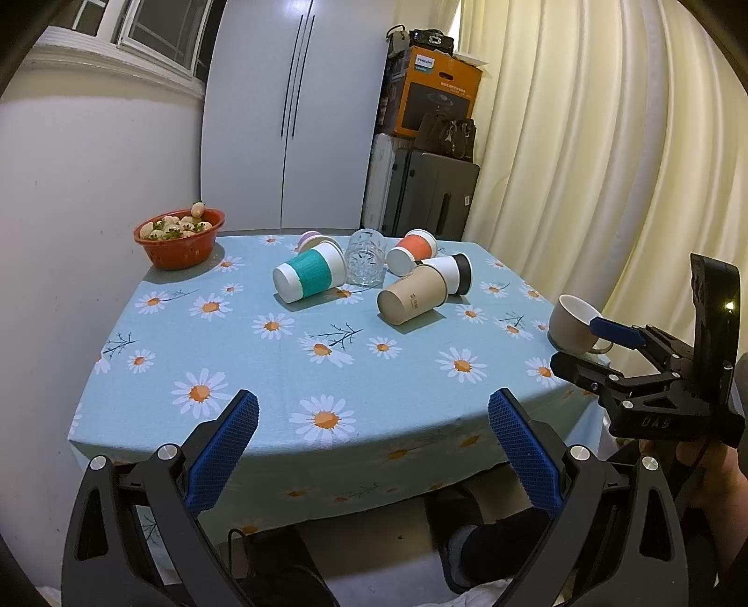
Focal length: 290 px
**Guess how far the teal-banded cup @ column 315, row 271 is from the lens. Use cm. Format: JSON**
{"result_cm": 38.9}

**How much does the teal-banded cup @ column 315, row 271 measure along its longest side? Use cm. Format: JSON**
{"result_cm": 10.5}

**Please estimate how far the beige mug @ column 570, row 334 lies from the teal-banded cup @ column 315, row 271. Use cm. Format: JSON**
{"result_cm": 39.9}

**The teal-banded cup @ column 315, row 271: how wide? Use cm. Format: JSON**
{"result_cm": 6.2}

